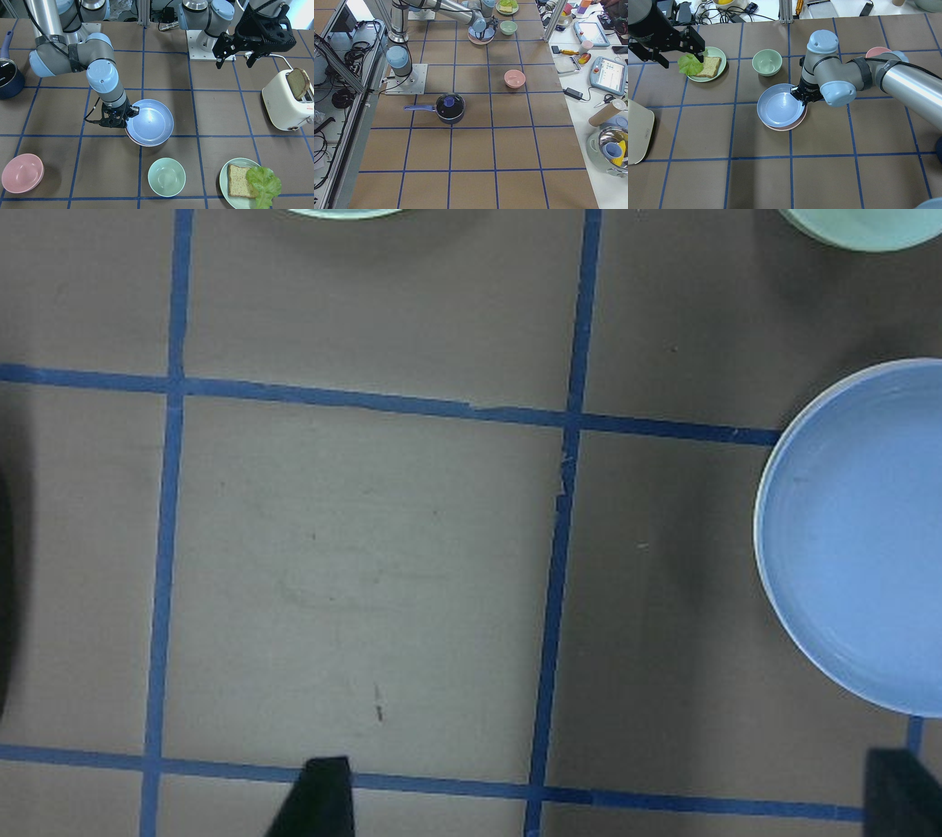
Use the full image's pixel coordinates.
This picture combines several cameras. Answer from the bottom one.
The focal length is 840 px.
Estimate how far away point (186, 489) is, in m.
0.51
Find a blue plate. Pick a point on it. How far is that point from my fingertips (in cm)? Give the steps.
Where the fingertips would meet: at (602, 772), depth ≈ 16.0 cm
Blue plate: at (941, 532), depth ≈ 52.3 cm
Forward = object depth − fingertip depth = 52.3 − 16.0 = 36.3 cm
Right of the fingertips ≈ 23.9 cm
Down from the fingertips ≈ -1.9 cm
Straight-line distance = √(forward² + right² + down²) = √(36.3² + 23.9² + (-1.9)²) = 43.5 cm
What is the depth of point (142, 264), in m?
0.50
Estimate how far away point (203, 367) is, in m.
0.51
